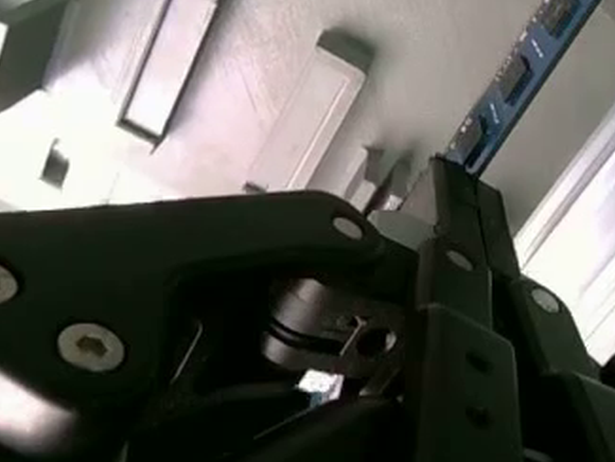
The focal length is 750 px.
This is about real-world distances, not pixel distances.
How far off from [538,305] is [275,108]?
0.462 feet

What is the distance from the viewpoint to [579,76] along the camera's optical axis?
8.92 inches

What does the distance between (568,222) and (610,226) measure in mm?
15

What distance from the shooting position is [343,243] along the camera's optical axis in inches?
4.39

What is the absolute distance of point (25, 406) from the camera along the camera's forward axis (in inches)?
2.80

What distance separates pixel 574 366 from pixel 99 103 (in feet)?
0.626

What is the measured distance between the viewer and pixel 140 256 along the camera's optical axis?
0.092 metres

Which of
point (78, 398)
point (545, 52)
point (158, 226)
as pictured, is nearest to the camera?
point (78, 398)

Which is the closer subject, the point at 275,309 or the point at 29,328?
the point at 29,328

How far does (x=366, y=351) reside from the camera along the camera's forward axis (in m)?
0.116

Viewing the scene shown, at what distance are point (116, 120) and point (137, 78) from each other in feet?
0.051

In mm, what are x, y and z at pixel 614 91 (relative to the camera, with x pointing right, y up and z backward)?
(96, 44, -227)

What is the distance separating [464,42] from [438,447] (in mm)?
174

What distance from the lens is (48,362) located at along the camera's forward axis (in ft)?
0.241

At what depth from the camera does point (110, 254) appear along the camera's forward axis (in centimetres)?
9.0

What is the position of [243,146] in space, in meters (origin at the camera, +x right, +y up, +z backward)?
(-0.020, 0.028, -0.254)

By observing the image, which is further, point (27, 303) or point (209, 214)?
point (209, 214)

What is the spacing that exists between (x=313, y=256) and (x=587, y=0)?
90 mm

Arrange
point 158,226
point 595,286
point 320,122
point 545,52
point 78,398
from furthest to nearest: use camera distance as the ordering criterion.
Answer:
point 595,286, point 320,122, point 545,52, point 158,226, point 78,398

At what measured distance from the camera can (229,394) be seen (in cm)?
10.5

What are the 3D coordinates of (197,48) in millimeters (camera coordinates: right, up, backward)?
(-32, 54, -232)

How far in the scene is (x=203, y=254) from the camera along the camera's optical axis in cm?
9.7

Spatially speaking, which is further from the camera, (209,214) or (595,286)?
(595,286)
